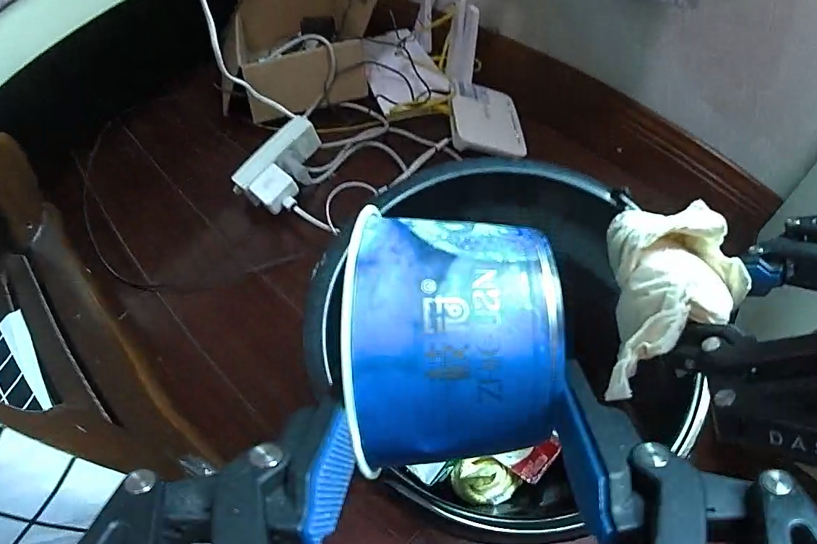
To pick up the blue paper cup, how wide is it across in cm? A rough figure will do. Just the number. 5
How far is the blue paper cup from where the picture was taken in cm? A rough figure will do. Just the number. 10
